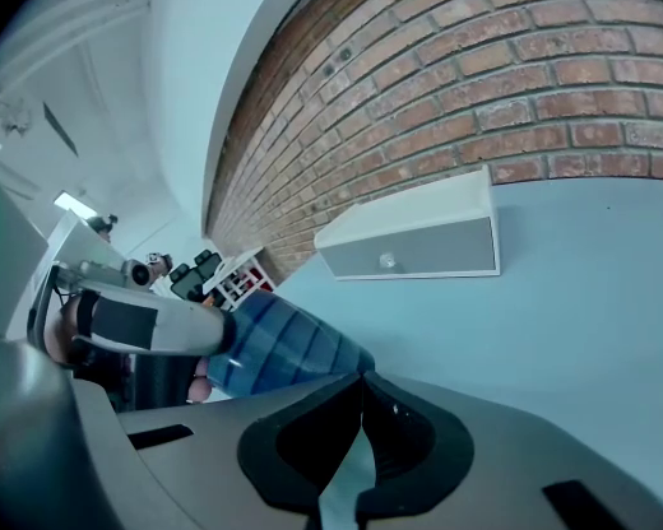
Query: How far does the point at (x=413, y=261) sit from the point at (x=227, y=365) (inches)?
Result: 7.8 in
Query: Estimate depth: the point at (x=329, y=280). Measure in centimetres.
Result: 34.7 cm
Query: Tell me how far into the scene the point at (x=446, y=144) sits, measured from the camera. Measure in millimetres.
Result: 347 mm
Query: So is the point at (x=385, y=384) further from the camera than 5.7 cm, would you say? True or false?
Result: true
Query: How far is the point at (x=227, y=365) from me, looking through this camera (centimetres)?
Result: 8.6 cm
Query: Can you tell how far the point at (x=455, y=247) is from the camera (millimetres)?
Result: 162 mm
